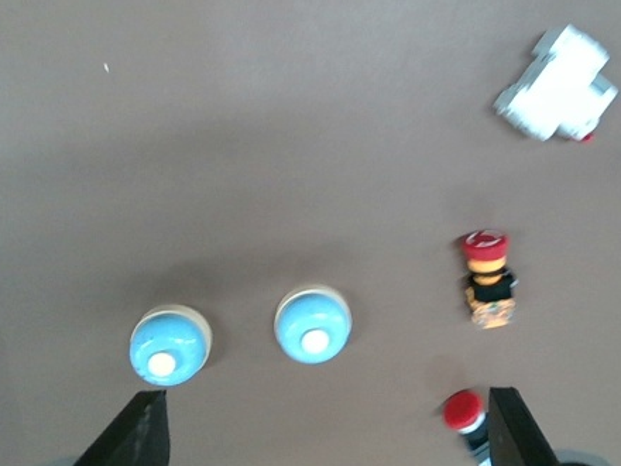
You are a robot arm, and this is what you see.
**Which of the spot at pixel (226,26) and the spot at pixel (359,309) is at the greater distance from the camera?**
It's the spot at pixel (359,309).

**Which of the spot at pixel (559,302) and the spot at pixel (206,23) is at the greater distance from the camera?**
It's the spot at pixel (559,302).

**I want to know how far the spot at pixel (68,243) is from the camera.**
About 0.457 meters.

**distance camera the spot at pixel (494,76)**
The spot at pixel (494,76) sits about 0.420 meters away.

**Find the distance between the spot at pixel (597,260) and the camera.**
About 0.465 meters from the camera.

**What distance separates the spot at pixel (494,76) from the spot at pixel (68,243)?**
Estimated: 0.367 meters.

